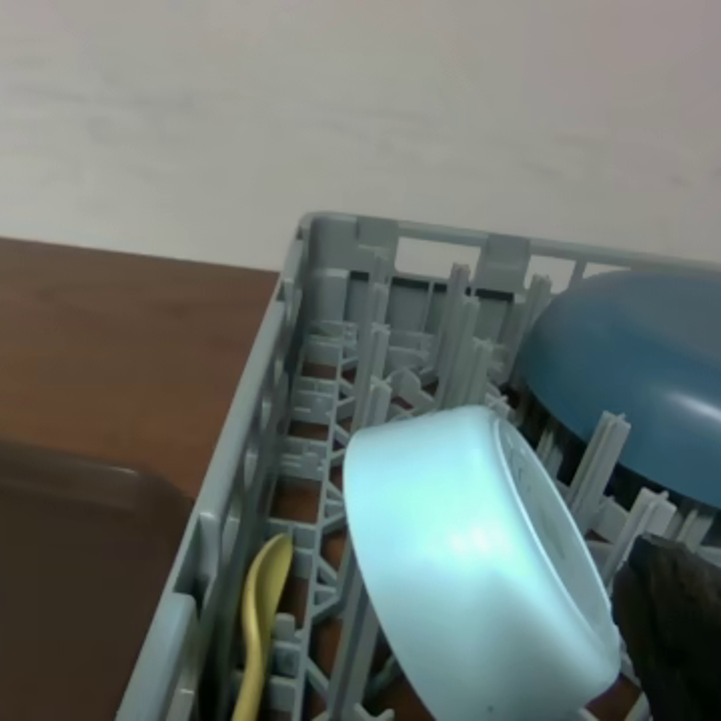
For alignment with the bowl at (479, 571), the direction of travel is right.
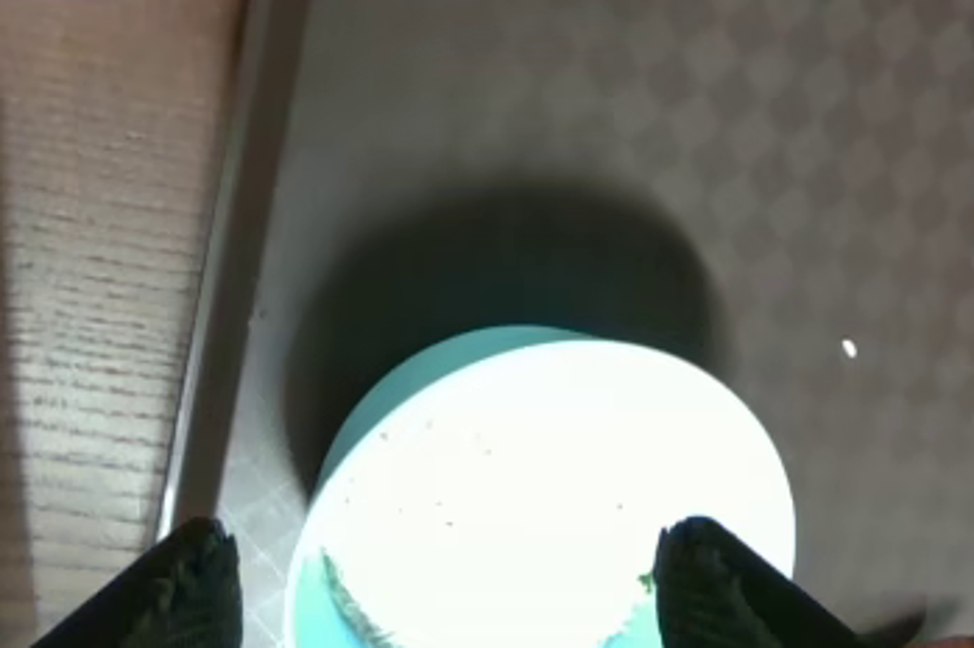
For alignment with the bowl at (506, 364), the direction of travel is right.
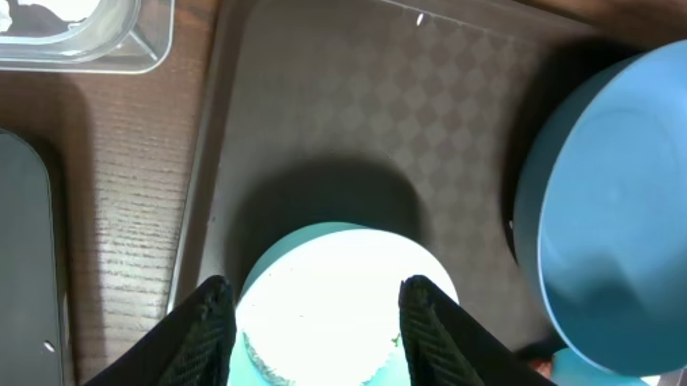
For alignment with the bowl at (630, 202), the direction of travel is right.
